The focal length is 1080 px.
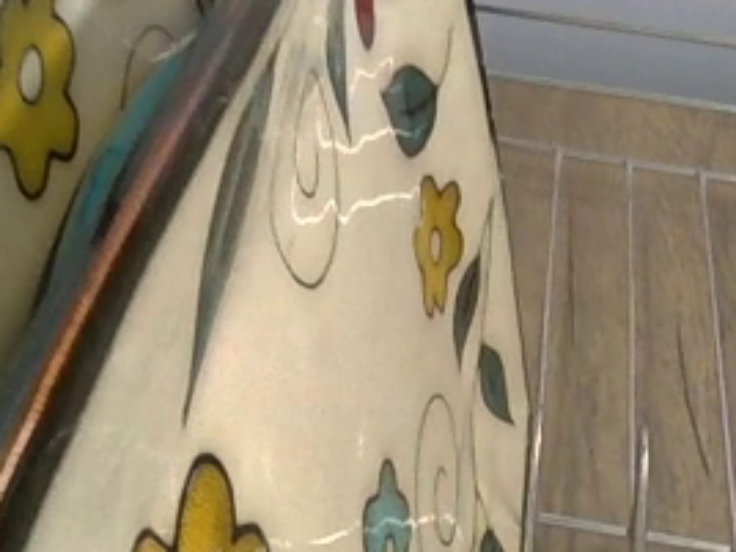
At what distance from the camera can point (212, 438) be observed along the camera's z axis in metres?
0.13

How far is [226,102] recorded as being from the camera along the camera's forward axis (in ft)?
0.42

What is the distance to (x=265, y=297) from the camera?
5.81 inches

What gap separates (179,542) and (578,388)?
30.0cm

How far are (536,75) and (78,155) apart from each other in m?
0.45

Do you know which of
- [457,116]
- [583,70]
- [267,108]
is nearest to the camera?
[267,108]

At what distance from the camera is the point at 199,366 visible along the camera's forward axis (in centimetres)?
12.5

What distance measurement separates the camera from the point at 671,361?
41.4 centimetres

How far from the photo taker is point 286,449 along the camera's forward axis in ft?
0.51

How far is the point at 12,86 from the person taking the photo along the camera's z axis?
0.521ft

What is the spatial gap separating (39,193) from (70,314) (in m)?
0.08

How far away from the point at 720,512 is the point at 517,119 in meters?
0.23

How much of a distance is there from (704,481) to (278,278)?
264 mm

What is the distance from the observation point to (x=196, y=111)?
4.85 inches

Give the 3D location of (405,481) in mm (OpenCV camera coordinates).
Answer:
(7, 42, 218)

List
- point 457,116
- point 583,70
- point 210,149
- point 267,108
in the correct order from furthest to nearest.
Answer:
point 583,70 > point 457,116 > point 267,108 > point 210,149

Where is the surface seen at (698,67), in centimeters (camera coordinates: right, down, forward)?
(17.8, -11.2, 59.6)

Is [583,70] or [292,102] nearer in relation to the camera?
[292,102]

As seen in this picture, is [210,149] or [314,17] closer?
[210,149]

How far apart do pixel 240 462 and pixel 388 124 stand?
0.314 feet

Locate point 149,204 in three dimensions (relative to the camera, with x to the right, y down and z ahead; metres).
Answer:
(-0.022, -0.007, 0.110)

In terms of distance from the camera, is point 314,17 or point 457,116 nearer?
point 314,17

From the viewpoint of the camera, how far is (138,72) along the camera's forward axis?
0.20 meters
